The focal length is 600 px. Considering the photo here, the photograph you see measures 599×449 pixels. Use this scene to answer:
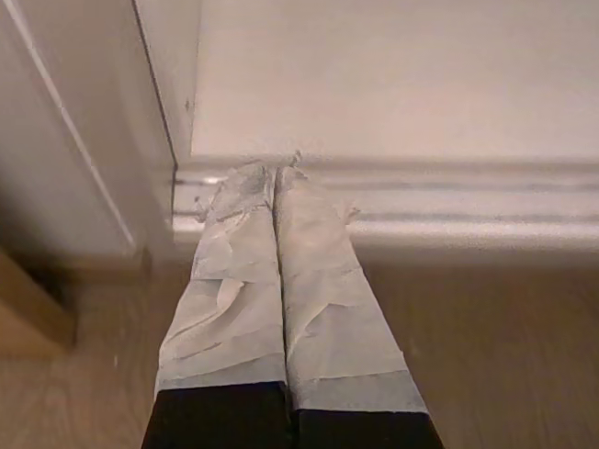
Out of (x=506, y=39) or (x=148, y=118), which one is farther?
(x=506, y=39)

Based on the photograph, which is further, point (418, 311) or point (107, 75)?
point (418, 311)

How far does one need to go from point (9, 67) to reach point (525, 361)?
2.010 feet

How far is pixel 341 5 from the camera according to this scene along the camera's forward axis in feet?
2.654

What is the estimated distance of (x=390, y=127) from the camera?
737 millimetres

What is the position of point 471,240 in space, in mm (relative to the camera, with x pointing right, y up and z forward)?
(189, -17, 707)

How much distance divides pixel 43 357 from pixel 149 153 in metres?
0.298

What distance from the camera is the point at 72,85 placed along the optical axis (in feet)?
1.309

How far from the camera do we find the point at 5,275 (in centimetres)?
47.8

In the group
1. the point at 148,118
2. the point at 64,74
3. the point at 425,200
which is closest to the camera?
the point at 64,74

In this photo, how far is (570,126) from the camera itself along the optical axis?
0.752 meters

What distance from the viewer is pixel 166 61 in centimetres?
55.0

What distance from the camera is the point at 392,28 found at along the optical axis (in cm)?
79.7

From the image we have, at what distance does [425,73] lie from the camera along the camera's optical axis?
77.0cm

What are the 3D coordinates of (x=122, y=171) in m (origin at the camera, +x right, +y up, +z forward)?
(-0.159, 0.048, 0.520)

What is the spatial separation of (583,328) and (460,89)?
0.311 meters

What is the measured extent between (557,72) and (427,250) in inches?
11.07
